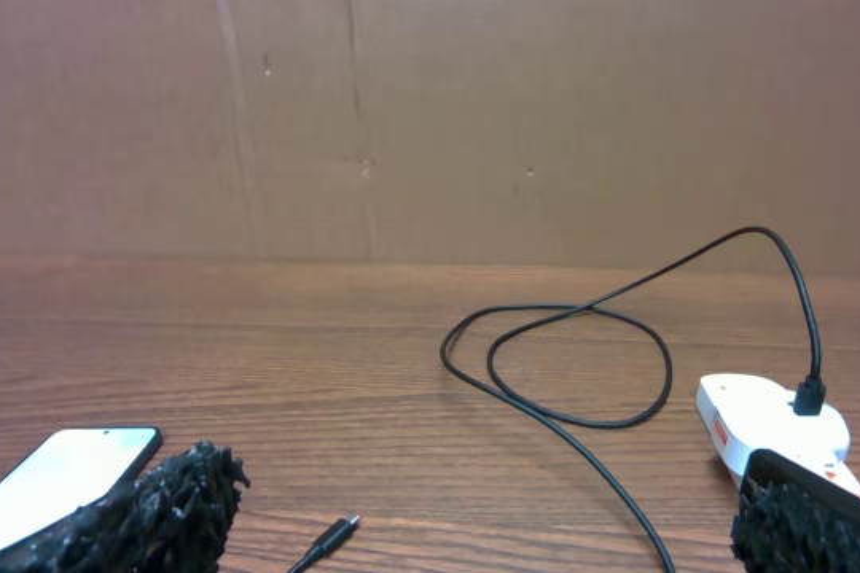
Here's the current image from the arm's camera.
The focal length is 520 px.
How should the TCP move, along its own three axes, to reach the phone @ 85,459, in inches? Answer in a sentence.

The TCP reaches the phone @ 85,459 after a tool-frame translation of 10.6 inches left, 6.8 inches down and 7.2 inches forward.

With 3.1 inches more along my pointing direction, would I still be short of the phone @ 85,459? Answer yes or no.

Yes

